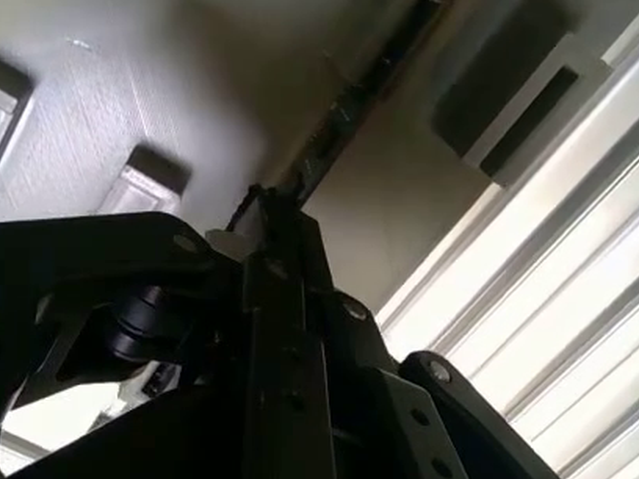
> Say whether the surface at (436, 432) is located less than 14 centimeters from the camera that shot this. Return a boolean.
True
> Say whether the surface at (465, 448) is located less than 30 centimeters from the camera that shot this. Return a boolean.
True
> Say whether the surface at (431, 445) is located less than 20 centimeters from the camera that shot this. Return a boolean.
True
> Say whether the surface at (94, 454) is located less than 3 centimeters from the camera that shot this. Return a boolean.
False
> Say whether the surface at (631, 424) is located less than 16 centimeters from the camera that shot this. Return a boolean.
False
